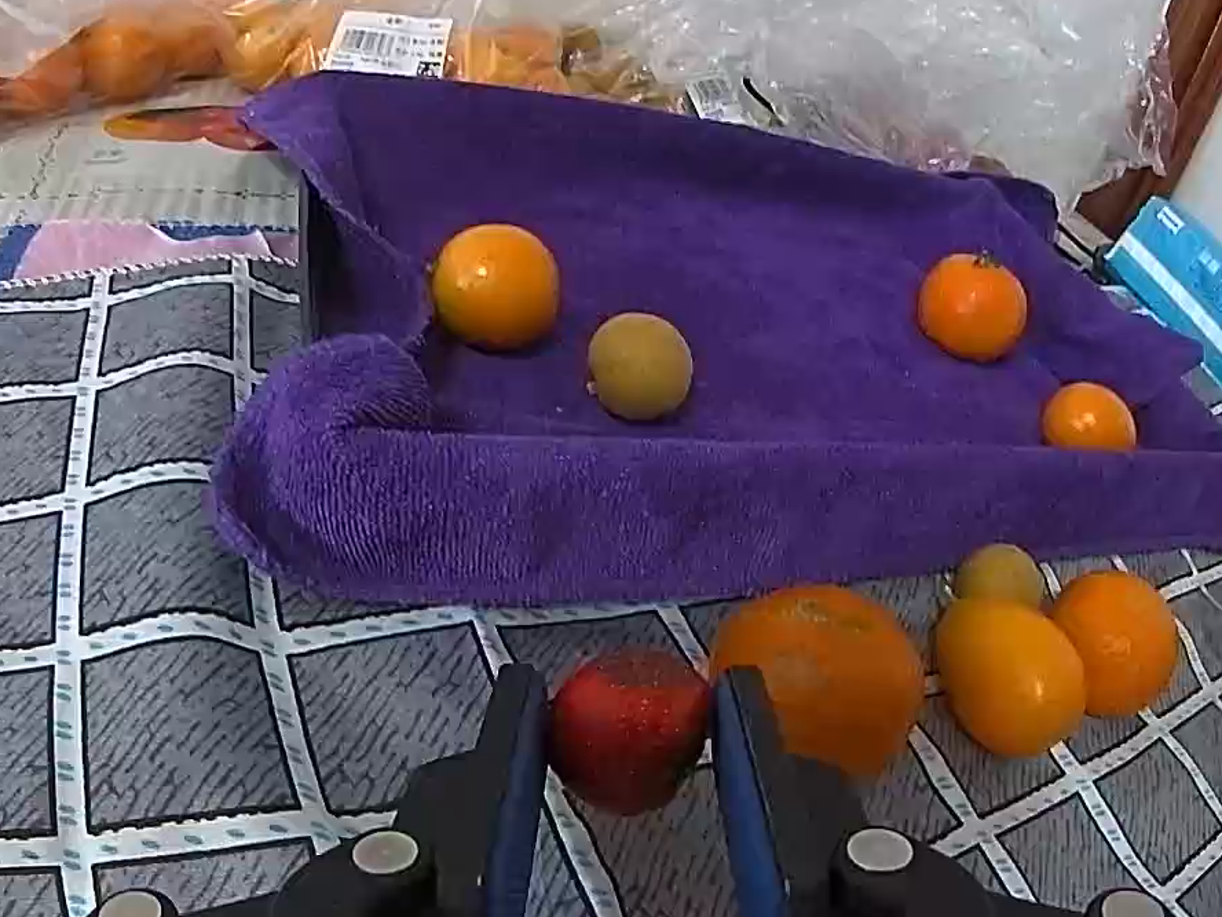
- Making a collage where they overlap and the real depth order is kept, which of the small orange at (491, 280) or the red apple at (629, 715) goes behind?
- the small orange
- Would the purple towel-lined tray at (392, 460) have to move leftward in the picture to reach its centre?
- no
